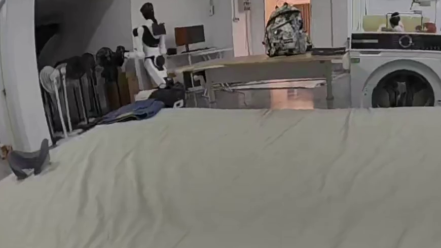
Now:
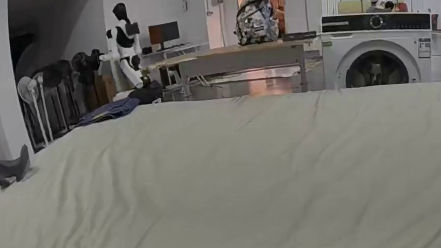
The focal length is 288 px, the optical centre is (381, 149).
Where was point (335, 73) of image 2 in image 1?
[361, 90]
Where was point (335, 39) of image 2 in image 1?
[364, 56]
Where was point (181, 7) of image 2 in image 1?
[208, 11]
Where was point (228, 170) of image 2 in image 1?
[259, 188]
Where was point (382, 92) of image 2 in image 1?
[413, 116]
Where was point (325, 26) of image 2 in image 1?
[354, 43]
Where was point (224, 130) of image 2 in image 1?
[253, 144]
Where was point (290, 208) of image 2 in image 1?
[325, 234]
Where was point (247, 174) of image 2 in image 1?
[279, 194]
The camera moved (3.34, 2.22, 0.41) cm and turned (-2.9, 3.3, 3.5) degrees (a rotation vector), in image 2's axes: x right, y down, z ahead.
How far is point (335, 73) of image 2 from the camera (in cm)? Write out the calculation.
In image 1: (361, 90)
Lens distortion: small
With the camera's turn undone = (361, 90) rotated by (2.9, -3.3, -3.5) degrees = (340, 76)
Disparity in x = 340 − 335 = 5 px, too small to triangulate
Estimated depth ≈ 151.8 cm
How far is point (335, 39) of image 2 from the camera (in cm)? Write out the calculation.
In image 1: (364, 56)
Lens distortion: too large to triangulate
Estimated depth ≈ 142.9 cm
